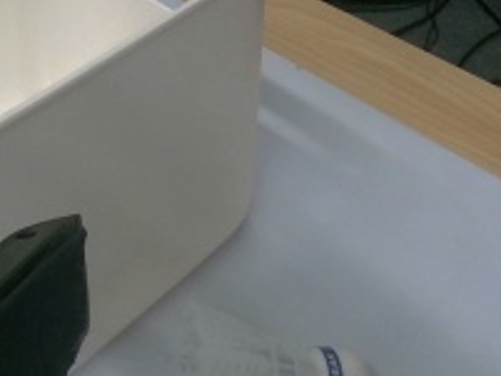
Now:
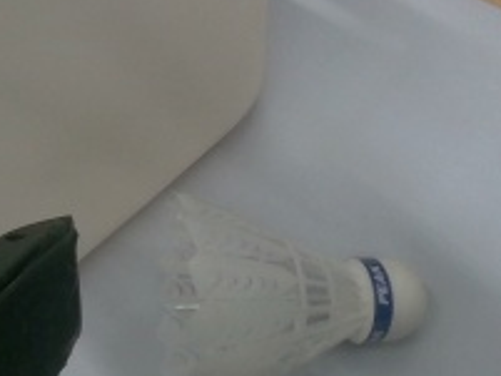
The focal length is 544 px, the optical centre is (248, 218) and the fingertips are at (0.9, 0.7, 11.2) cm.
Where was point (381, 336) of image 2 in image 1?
out of view
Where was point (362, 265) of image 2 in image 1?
[321, 352]
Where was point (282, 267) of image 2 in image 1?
[262, 355]
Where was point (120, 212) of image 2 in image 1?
[136, 307]
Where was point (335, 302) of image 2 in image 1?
out of view
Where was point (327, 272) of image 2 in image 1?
[294, 358]
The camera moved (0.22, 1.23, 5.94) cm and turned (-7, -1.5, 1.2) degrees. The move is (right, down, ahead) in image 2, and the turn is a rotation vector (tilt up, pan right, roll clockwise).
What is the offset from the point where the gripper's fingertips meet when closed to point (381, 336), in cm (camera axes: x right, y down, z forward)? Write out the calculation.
Same point in image 1: out of view, so can't triangulate
Depth by eye ≈ 16.2 cm
Right of the camera = (x − centre x) × depth ÷ focal length = (381 − 248) × 16.2 ÷ 544 = 4.0 cm
Down from the camera = (y − centre y) × depth ÷ focal length = (336 − 218) × 16.2 ÷ 544 = 3.5 cm
Offset = (right, down, depth) − fingertips = (4.0, 3.5, 16.2) − (0.9, 0.7, 11.2) = (3.1, 2.8, 5.0) cm
Between the fingers? no
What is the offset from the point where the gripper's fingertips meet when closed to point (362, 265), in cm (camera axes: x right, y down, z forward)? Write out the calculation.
Same point in image 1: (321, 352)
Lens distortion: small
With the camera's turn undone = (321, 352) rotated by (7, 1.5, -1.2) degrees = (336, 282)
Parallax in x = 336 − 362 = -26 px
Pixels from centre = 336 − 248 = 88 px
Depth = (focal length × move right − pixels from centre × move ahead) ÷ parallax = (544 × 0.22 − 88 × 5.94) ÷ (-26) = (119.68 − 522.72) ÷ (-26) = -403.04 ÷ (-26) = 15.5 cm
Right of the camera = (x − centre x) × depth ÷ focal length = (362 − 248) × 15.5 ÷ 544 = 3.2 cm
Down from the camera = (y − centre y) × depth ÷ focal length = (265 − 218) × 15.5 ÷ 544 = 1.3 cm
Offset = (right, down, depth) − fingertips = (3.2, 1.3, 15.5) − (0.9, 0.7, 11.2) = (2.3, 0.6, 4.3) cm
Between the fingers? no
